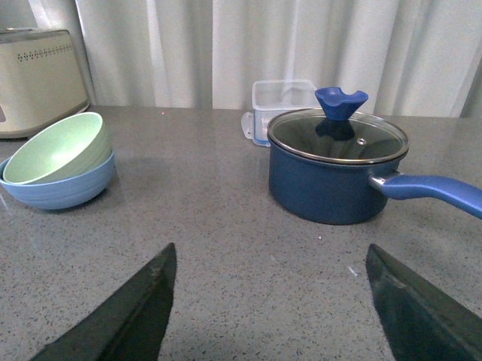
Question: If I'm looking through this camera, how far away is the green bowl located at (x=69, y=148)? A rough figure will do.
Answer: around 17 inches

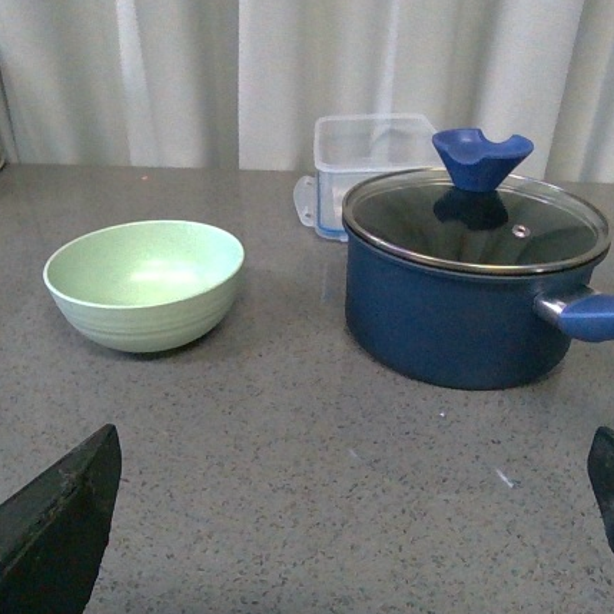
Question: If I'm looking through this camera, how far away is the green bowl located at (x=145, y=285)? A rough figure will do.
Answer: around 18 inches

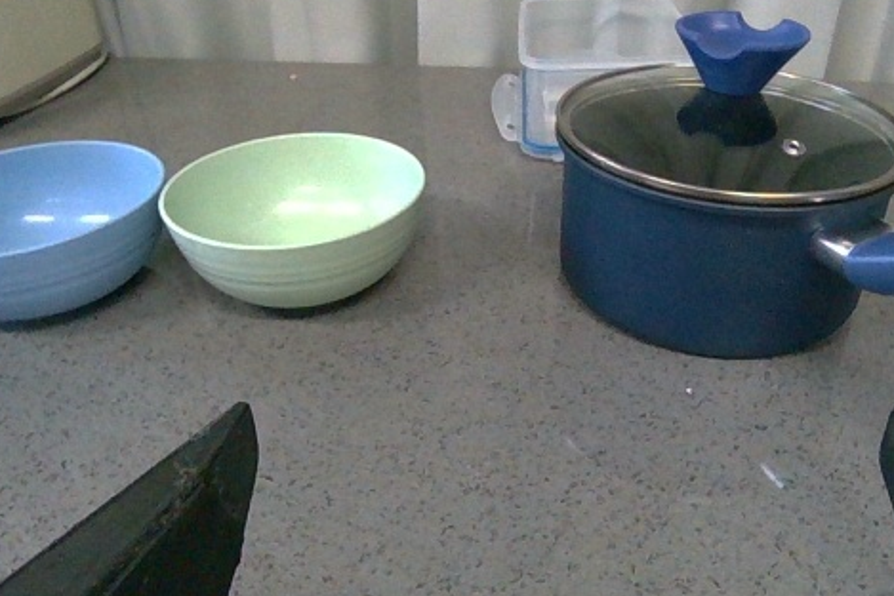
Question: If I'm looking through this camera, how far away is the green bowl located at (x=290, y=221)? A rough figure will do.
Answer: around 18 inches

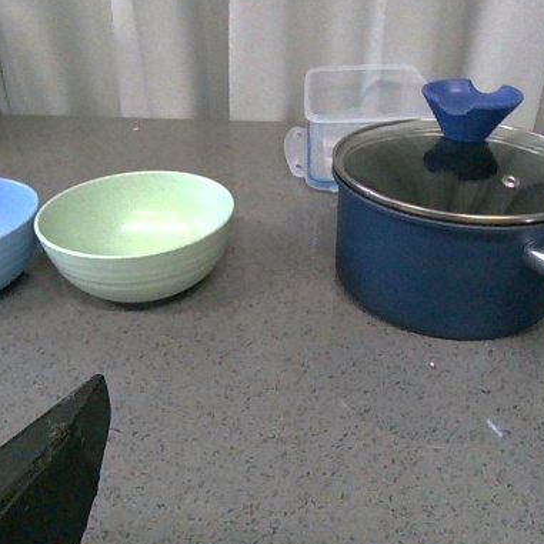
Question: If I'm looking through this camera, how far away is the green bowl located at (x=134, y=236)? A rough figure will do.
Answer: around 18 inches

